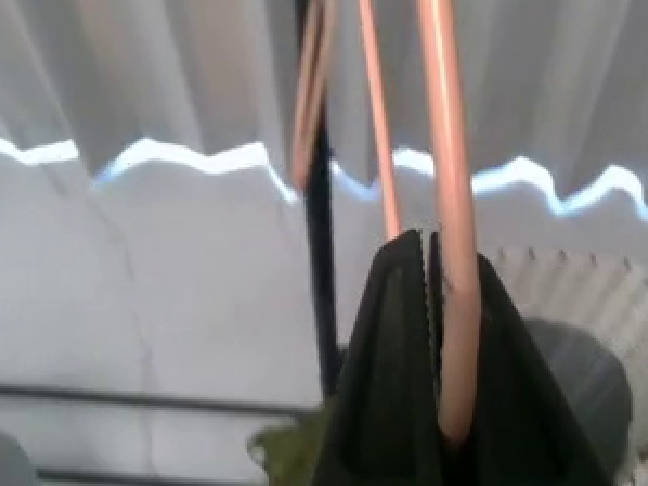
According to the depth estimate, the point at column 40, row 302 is 4.5 feet from the camera.
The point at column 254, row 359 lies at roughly 4.2 feet from the camera.
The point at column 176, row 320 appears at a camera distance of 4.4 feet.
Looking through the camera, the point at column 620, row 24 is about 3.8 feet away.
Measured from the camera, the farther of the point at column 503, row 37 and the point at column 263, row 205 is the point at column 263, row 205.
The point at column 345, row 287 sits 4.5 feet from the camera.
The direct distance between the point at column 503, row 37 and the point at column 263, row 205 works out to 1.9 feet.
